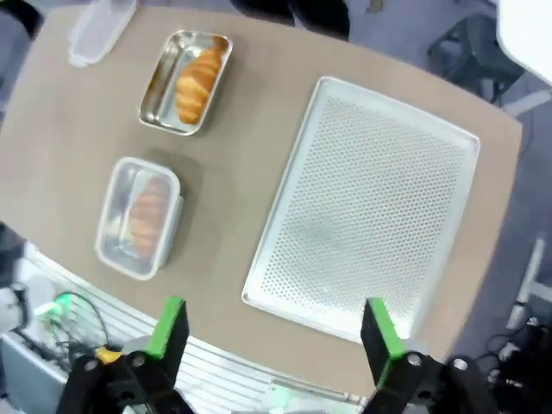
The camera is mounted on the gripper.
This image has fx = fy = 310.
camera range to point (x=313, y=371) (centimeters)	51.6
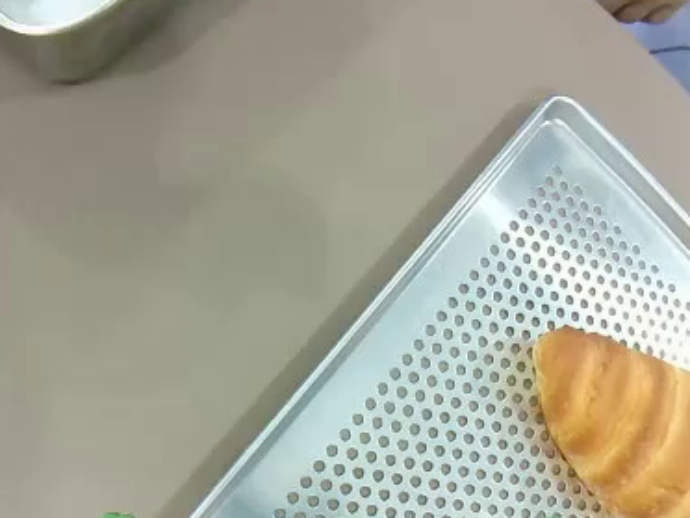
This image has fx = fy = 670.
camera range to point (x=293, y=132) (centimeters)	29.0
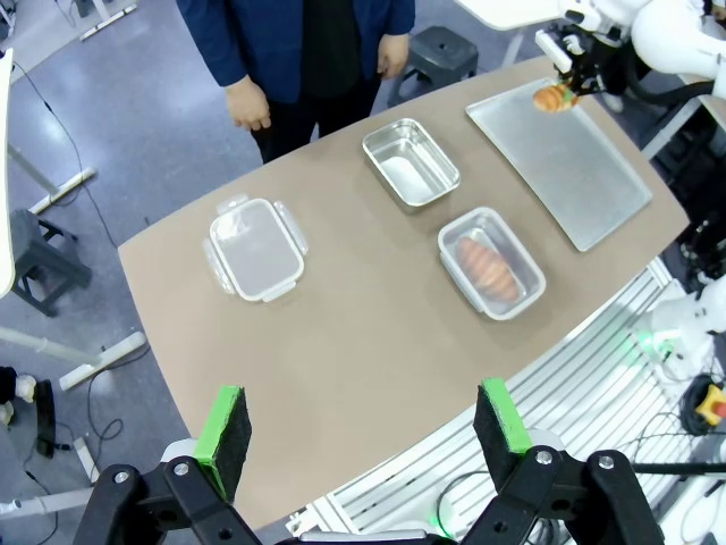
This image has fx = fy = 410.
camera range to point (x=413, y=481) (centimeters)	74.2
